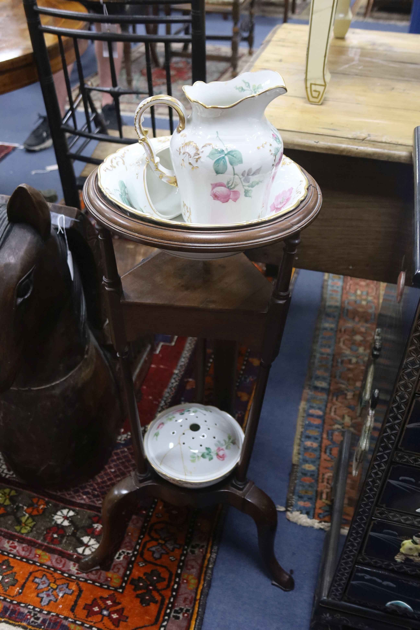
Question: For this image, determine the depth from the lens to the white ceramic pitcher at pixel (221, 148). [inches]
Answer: 39.2 in

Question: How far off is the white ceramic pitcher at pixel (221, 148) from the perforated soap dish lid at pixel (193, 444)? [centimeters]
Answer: 74.1 cm

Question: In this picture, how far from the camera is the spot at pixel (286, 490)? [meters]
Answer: 1.805 m

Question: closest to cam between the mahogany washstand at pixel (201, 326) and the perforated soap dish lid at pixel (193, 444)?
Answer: the mahogany washstand

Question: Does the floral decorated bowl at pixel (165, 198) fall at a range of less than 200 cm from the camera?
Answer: yes

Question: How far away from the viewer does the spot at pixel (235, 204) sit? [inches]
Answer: 40.9 in

